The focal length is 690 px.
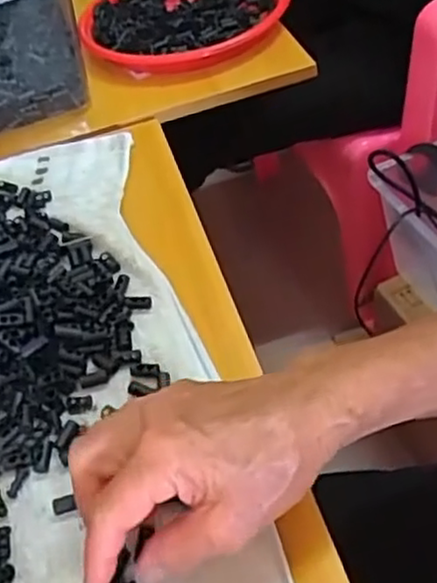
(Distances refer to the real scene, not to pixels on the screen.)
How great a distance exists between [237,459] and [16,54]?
0.484m

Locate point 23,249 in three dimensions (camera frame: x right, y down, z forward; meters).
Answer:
(-0.153, -0.034, 0.538)

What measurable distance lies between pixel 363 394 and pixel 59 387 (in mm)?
205

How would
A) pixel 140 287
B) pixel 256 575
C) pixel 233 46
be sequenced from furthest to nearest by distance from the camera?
pixel 233 46
pixel 140 287
pixel 256 575

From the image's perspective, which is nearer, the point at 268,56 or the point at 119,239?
the point at 119,239

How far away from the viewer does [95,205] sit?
576 millimetres

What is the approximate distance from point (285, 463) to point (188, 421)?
0.048 m

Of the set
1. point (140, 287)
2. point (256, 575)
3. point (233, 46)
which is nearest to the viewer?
point (256, 575)

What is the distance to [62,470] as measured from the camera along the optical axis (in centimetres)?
42.3

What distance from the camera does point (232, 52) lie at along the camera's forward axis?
0.689 meters

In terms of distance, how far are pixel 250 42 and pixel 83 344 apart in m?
0.392

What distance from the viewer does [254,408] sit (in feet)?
1.084

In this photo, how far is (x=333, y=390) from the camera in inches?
13.15

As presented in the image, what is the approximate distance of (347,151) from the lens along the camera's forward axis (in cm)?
87.7

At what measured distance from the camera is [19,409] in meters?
0.444

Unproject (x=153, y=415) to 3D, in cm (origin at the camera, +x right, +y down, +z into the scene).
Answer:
(-3.1, 5.8, 33.5)

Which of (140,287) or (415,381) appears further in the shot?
(140,287)

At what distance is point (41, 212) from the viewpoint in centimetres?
57.4

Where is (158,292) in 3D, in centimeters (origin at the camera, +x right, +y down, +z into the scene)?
(-4.3, 0.0, 49.6)

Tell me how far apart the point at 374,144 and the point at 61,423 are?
588 mm

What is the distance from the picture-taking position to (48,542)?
39.7cm

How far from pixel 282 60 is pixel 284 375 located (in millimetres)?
445

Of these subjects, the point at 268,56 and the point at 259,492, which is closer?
the point at 259,492
